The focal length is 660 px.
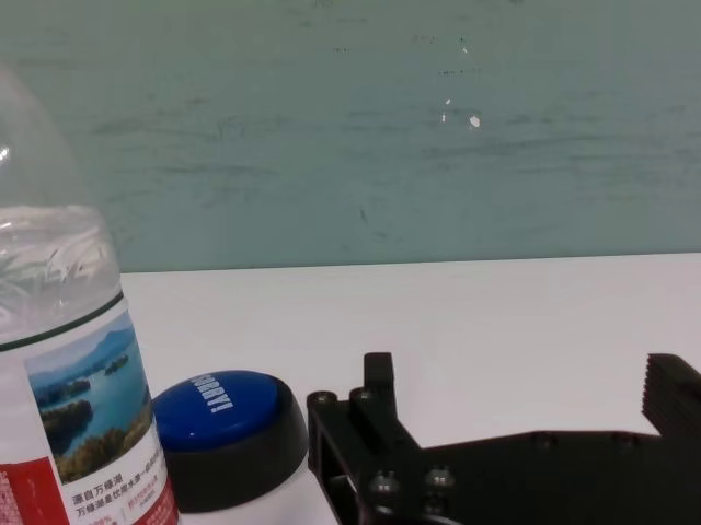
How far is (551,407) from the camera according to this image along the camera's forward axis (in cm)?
36.8

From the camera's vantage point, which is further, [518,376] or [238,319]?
[238,319]

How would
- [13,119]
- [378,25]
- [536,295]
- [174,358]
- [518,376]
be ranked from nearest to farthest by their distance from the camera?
[13,119]
[518,376]
[174,358]
[536,295]
[378,25]

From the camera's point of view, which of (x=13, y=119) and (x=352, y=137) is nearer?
(x=13, y=119)

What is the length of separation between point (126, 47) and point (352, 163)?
0.756 ft

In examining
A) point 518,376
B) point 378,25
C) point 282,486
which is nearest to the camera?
point 282,486

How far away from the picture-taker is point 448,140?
23.05 inches

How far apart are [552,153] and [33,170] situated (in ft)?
1.543

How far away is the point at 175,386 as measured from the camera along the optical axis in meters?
0.343

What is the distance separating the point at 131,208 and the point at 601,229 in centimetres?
44.9

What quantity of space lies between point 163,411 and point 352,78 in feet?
1.193

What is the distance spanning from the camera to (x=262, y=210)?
64.1 centimetres

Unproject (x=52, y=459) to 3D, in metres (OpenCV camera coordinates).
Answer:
(-0.088, 0.054, 0.191)

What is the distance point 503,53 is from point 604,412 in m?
0.323

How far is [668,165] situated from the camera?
0.561 m

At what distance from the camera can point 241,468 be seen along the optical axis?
30.4 centimetres

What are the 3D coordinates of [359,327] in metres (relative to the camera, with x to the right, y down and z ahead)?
(-0.001, 0.043, 0.502)

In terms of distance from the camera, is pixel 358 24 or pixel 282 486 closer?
pixel 282 486

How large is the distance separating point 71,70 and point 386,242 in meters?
0.336

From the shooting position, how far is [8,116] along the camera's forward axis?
0.183 metres

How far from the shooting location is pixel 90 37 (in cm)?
61.2

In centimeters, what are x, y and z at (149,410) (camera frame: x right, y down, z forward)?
(-7.1, 4.7, 22.5)

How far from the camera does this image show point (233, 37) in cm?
58.8
